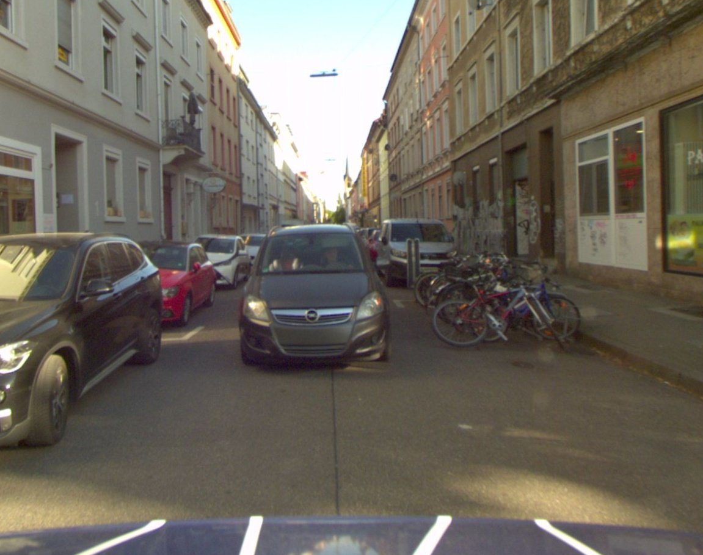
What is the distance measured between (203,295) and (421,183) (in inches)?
1094

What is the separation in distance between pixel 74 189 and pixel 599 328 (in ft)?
38.3

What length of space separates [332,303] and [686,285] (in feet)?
22.5

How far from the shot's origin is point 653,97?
34.4ft

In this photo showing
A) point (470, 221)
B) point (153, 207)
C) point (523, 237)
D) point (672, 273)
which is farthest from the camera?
point (470, 221)

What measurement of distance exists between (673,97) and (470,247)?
48.6 ft

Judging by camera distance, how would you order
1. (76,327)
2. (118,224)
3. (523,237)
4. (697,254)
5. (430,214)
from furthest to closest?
(430,214) > (523,237) > (118,224) > (697,254) > (76,327)

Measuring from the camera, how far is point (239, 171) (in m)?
35.6

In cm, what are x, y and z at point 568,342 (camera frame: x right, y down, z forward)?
(283, 85, 829)

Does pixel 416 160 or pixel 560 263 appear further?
pixel 416 160

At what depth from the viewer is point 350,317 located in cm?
600

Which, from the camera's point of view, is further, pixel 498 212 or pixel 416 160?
pixel 416 160

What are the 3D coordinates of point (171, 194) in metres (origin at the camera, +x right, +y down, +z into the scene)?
(-7.37, -3.33, 21.27)

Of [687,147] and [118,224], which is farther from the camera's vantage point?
[118,224]

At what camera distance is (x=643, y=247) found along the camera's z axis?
1117cm

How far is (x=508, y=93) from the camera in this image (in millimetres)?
18661

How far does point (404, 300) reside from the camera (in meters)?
13.2

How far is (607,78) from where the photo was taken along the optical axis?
11871 millimetres

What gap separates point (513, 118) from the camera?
18.2m

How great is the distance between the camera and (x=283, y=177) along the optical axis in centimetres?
6773

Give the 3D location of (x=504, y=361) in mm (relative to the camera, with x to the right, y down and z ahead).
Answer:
(1829, 1046, 7592)

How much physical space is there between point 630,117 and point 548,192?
5.16 metres

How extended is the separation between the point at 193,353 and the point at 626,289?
28.0ft
